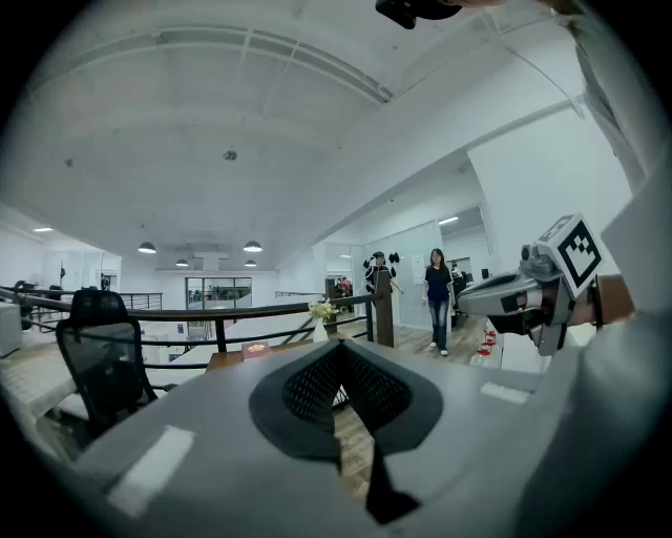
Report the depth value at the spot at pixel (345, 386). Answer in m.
0.096 m
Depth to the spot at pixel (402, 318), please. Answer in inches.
144.6 in
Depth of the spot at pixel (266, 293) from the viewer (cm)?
562.3 cm
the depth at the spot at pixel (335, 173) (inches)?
100.3 in
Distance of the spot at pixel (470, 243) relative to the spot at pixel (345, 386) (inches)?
189.6 in
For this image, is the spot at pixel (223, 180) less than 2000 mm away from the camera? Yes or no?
no
